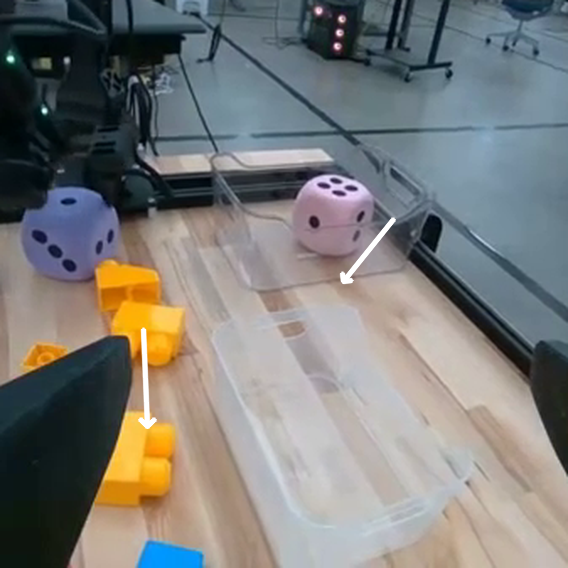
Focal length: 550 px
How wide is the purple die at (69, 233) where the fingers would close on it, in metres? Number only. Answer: 0.105
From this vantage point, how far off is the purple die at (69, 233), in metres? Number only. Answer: 0.582
